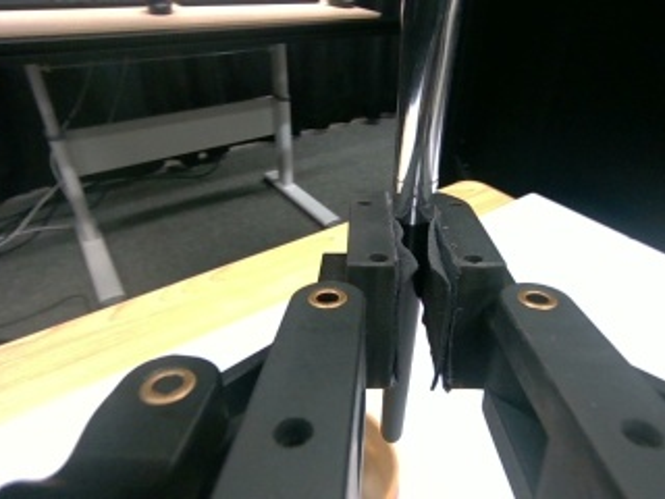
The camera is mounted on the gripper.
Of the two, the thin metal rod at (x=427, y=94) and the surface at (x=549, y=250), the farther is the surface at (x=549, y=250).
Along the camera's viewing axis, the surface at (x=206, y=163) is eighty-six inches out.
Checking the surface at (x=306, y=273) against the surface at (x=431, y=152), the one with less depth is the surface at (x=431, y=152).
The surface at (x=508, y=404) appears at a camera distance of three inches.
